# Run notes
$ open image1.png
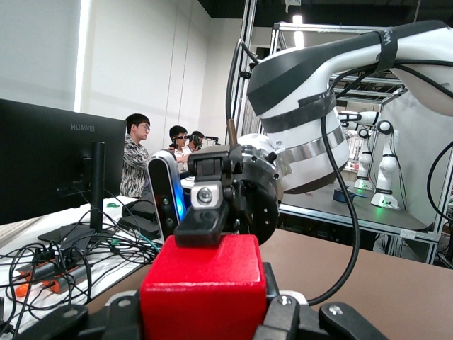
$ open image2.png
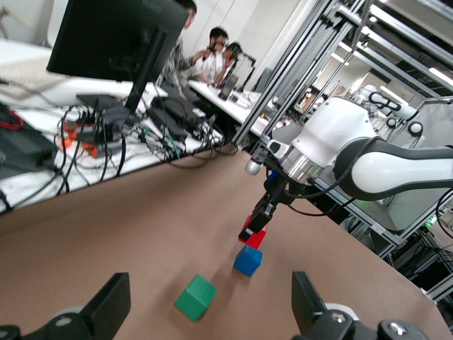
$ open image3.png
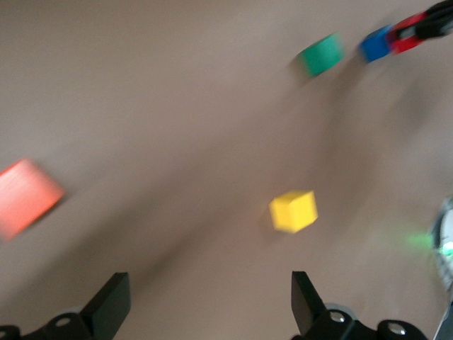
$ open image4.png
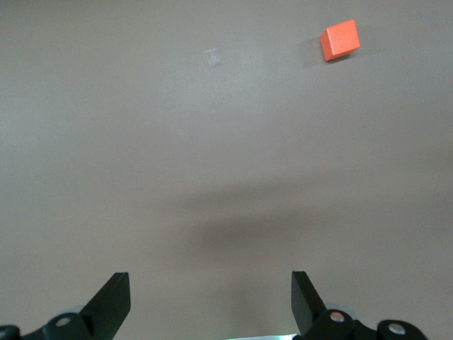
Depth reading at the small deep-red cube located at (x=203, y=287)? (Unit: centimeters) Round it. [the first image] 10cm, roughly.
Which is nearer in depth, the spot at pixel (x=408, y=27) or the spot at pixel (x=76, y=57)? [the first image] The spot at pixel (x=408, y=27) is closer.
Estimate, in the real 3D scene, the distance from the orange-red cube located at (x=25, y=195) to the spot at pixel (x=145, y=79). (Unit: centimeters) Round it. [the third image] Around 20cm.
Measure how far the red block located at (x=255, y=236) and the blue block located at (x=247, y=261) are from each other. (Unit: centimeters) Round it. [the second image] Roughly 6cm.
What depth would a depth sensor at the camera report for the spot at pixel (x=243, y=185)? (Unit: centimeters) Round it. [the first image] About 26cm.
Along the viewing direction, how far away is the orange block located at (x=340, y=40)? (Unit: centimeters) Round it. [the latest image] The orange block located at (x=340, y=40) sits about 49cm away.
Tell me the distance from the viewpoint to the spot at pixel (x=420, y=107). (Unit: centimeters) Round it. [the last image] 53cm from the camera.
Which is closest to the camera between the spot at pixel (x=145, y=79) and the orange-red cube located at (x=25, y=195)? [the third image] That's the orange-red cube located at (x=25, y=195).
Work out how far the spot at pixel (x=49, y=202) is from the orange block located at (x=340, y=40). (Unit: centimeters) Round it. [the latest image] 69cm
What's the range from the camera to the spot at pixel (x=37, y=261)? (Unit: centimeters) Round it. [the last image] Approximately 64cm.
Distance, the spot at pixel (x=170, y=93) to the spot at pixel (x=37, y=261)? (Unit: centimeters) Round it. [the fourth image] About 50cm, straight-line.
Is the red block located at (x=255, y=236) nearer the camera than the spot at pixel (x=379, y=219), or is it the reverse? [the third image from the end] Closer: the red block located at (x=255, y=236)
